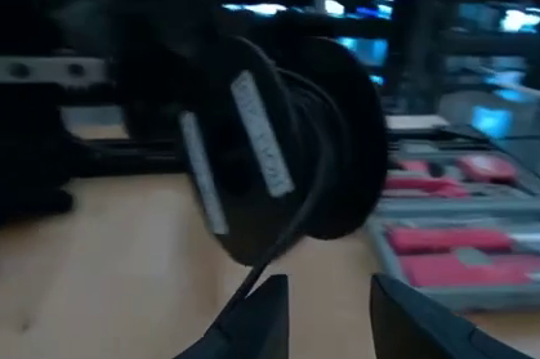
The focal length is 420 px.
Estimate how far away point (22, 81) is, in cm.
16.6
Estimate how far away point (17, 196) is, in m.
0.40
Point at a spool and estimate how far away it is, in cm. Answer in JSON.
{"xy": [281, 122], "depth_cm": 11.0}
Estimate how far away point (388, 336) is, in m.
0.09
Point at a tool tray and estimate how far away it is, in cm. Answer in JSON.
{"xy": [513, 255], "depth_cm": 34.6}
